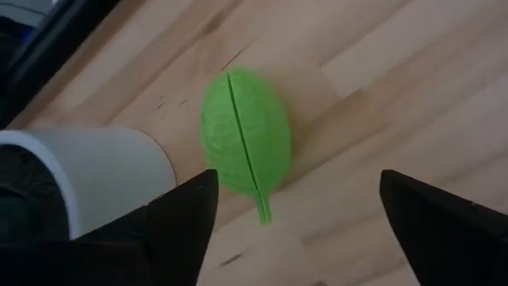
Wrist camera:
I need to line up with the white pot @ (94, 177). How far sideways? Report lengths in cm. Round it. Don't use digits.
Left ten centimetres
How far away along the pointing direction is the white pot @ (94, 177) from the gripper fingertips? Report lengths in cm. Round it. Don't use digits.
Three centimetres
